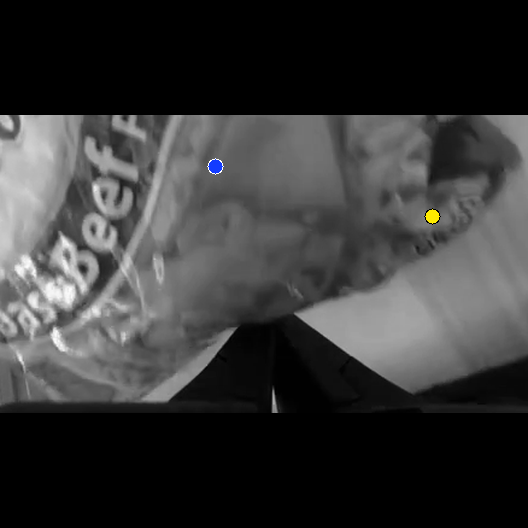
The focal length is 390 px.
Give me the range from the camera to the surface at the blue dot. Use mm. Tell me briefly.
60 millimetres.
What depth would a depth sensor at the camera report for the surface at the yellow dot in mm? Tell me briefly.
67 millimetres from the camera.
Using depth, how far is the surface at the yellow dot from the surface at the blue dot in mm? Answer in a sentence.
It comes to 37 millimetres.
